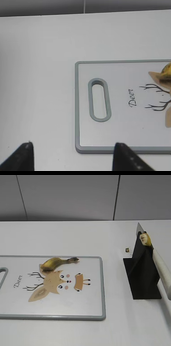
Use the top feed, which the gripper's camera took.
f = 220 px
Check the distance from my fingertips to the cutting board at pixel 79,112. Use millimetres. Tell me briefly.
About 304 mm.

